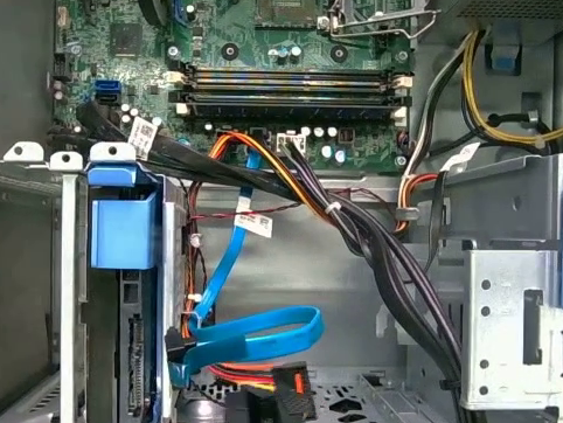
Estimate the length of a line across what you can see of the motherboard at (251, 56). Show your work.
True size: about 24.4 cm
Endpoints: (56, 47), (412, 64)
Apparent size = sqrt((412 - 56)^2 + (64 - 47)^2) = 356 px
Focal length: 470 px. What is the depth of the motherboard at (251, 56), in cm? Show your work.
Distance = focal length * true size / apparent size = 470 * 24.4 / 356 = 32.2 cm
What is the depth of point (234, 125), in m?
0.310
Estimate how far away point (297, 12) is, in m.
0.315
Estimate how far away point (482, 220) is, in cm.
22.6
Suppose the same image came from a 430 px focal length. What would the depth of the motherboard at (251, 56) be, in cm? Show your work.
Distance = focal length * true size / apparent size = 430 * 24.4 / 356 = 29.5 cm
